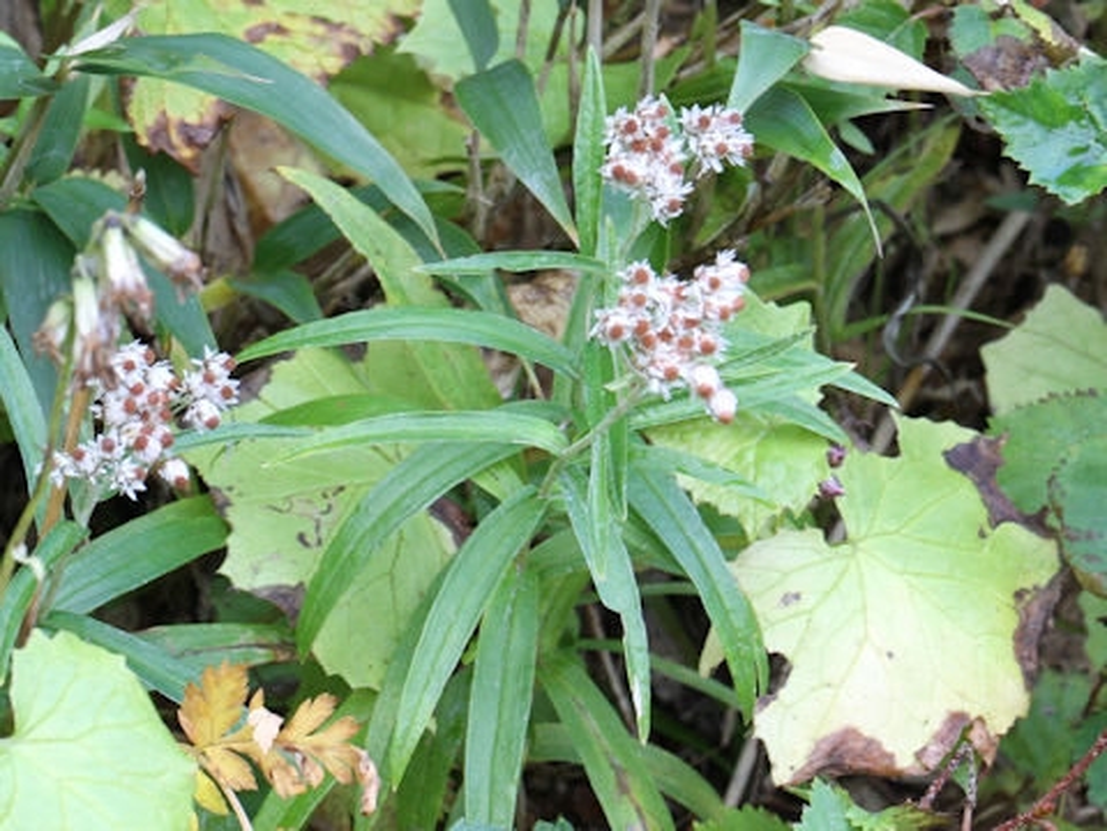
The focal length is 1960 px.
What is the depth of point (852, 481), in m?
0.551
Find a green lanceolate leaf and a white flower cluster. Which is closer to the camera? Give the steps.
Green lanceolate leaf: at (261, 95), depth ≈ 49.6 cm
White flower cluster: at (146, 418), depth ≈ 41.8 cm
Compare the depths: 41.8 < 49.6
Answer: white flower cluster
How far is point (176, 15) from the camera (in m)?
0.549
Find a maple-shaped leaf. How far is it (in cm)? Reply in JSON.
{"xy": [893, 617], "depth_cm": 52.5}
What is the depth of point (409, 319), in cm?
47.8
